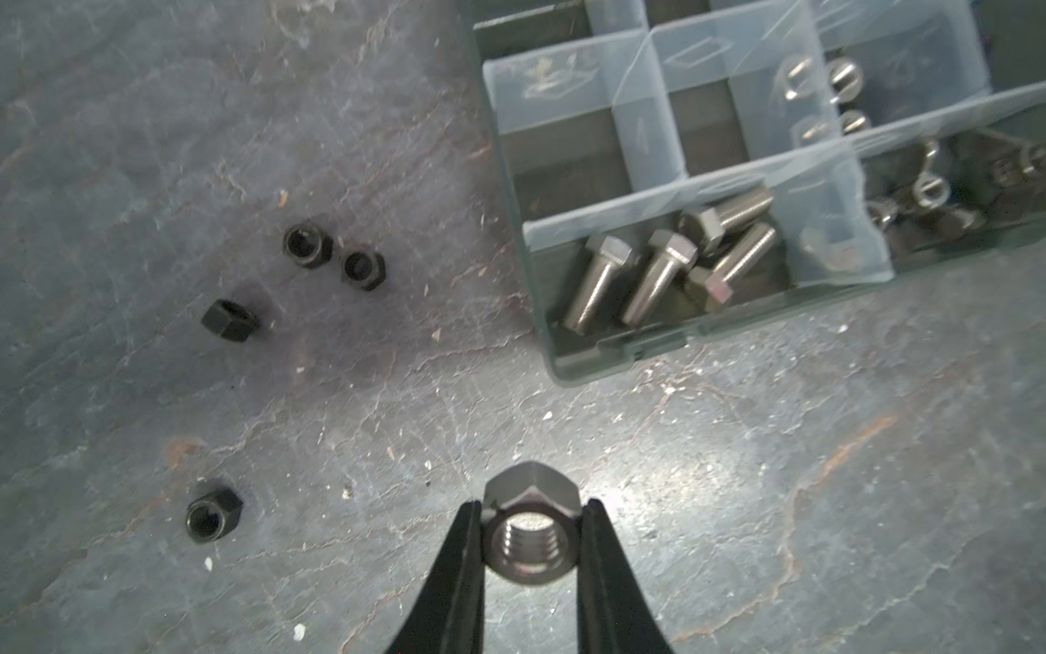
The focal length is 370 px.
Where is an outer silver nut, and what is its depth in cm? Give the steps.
Position in the image: (531, 500)
Edges: (482, 520), (579, 525)
Size in the image = sqrt((579 - 482)**2 + (525 - 520)**2) = 97 px
Physical size ~ 2.3 cm
Distance = focal length * physical size / size in the image = 370 * 2.3 / 97 = 8.8 cm
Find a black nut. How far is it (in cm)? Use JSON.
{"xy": [212, 516], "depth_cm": 19.5}
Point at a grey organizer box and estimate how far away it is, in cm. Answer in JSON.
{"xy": [655, 110], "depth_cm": 16.2}
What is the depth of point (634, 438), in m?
0.209
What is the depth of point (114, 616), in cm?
19.4
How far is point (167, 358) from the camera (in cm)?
19.9
